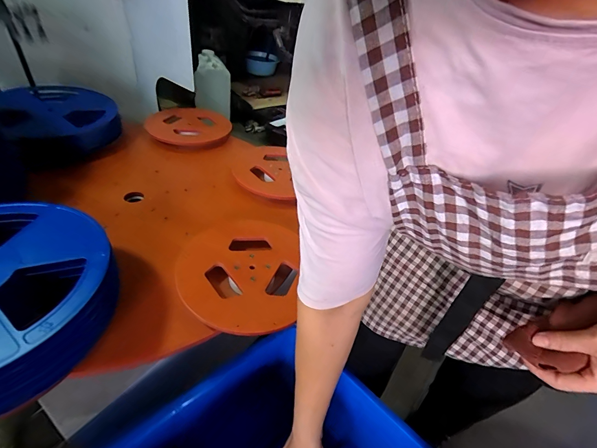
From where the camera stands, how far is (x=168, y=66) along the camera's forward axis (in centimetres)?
106.0

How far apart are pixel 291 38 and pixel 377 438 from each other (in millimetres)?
2251

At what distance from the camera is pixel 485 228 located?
0.696 ft

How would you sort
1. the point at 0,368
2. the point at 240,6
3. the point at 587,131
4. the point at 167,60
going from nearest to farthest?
the point at 587,131 < the point at 0,368 < the point at 167,60 < the point at 240,6

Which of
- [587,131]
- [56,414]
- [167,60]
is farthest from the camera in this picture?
[167,60]

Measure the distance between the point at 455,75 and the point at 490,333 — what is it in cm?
43.3

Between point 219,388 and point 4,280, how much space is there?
36.2 centimetres

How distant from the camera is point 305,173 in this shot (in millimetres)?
250

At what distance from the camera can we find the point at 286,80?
6.929 ft

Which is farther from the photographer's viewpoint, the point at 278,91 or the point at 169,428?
the point at 278,91

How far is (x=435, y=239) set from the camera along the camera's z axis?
25.5cm

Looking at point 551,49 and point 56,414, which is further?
point 56,414

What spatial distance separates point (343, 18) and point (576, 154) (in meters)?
0.15

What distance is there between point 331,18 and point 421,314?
459mm

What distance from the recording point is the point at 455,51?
15.9 cm

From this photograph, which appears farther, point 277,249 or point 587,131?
point 277,249

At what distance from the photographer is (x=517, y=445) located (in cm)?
86.8

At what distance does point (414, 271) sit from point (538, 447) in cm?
81.9

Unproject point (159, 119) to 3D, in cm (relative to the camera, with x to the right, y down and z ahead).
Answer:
(-45.3, -33.8, 101.5)

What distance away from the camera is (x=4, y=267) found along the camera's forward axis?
0.43 m

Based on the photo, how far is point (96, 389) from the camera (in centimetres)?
53.9

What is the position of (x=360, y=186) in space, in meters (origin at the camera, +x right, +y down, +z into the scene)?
(0.045, -0.027, 0.228)

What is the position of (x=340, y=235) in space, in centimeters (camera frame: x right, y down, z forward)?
(3.6, 1.0, 26.6)
